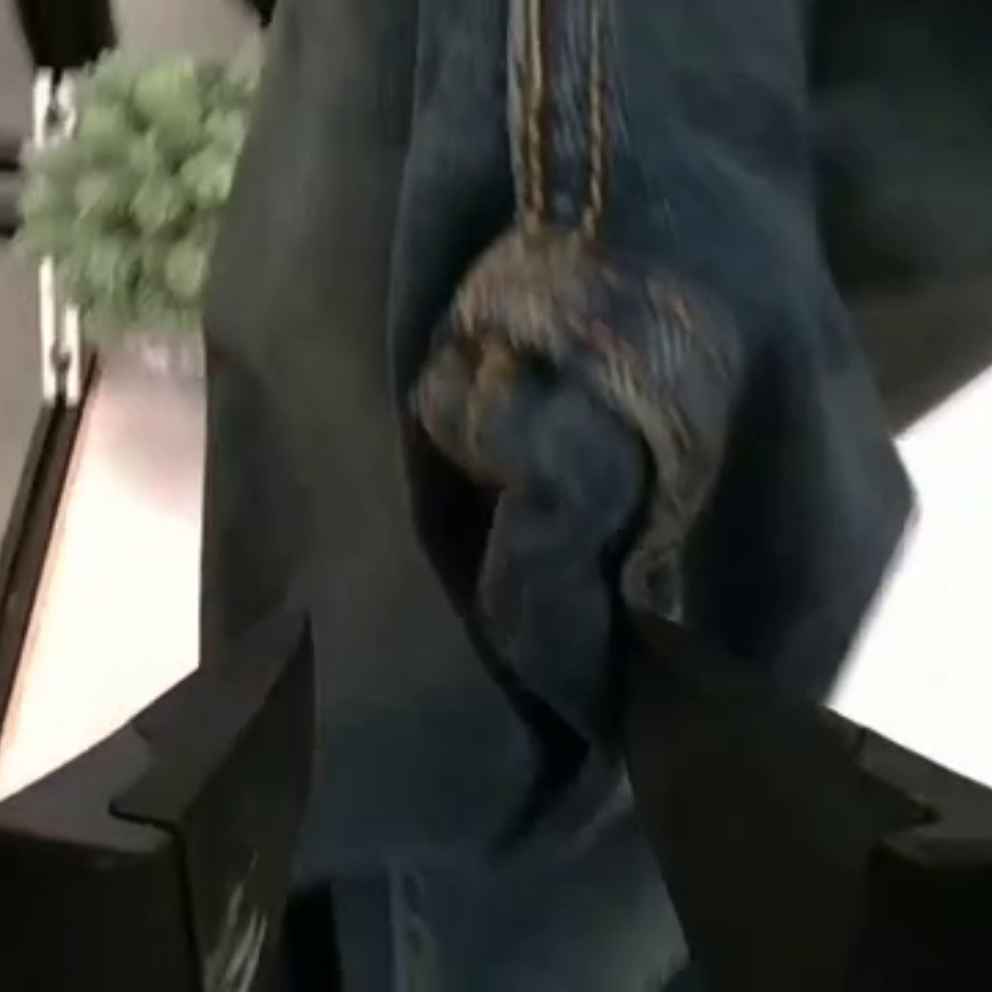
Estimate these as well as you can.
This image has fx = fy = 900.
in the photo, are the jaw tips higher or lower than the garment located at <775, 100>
Lower
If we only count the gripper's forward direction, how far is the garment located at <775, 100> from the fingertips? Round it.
~1cm
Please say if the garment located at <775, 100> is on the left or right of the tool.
Right
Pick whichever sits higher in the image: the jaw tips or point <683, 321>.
Point <683, 321>
